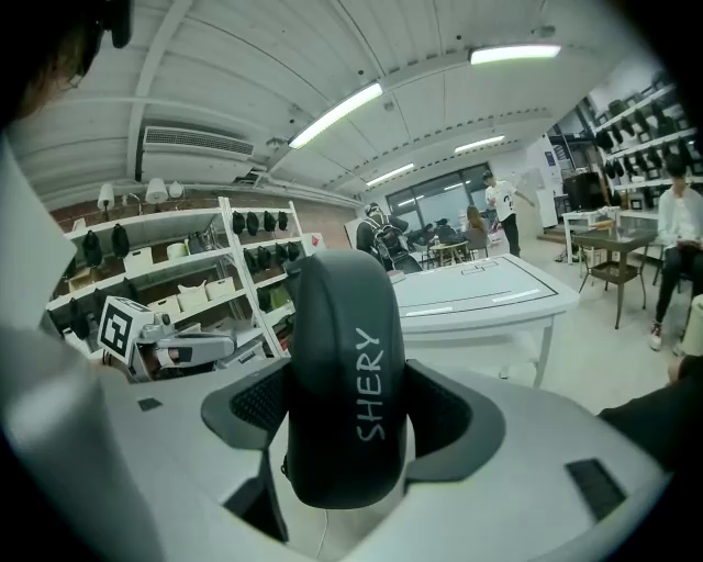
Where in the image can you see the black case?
[341,329]

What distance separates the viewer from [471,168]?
3.926 m

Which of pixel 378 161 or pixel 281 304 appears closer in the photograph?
pixel 281 304

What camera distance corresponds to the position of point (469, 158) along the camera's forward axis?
12.358ft

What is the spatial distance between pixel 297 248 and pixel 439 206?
484.7 centimetres

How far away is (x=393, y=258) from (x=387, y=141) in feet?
8.938

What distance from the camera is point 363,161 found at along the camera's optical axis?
11.123 feet

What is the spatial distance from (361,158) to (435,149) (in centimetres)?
202.1

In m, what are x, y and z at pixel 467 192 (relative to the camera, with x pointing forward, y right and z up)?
(4.238, 3.611, 2.667)

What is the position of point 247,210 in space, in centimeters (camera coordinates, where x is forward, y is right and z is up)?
(164.8, -119.2, 77.8)

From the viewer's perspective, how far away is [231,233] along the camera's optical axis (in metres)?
1.441

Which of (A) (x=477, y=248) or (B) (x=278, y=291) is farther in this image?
(A) (x=477, y=248)

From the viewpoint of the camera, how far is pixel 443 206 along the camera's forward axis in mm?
4723

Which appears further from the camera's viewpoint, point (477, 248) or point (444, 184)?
point (444, 184)

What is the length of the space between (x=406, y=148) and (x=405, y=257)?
2932 mm

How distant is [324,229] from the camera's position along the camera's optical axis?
3987 mm

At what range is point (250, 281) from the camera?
5.155ft

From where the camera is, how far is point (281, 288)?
212.5 centimetres
